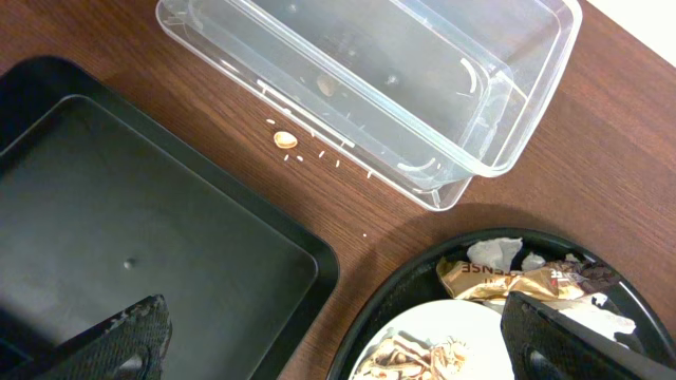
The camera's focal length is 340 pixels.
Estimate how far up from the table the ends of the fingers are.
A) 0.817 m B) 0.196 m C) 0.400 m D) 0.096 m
B
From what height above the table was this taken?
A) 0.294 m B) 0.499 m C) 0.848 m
A
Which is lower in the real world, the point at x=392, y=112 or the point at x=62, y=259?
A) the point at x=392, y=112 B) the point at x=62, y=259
B
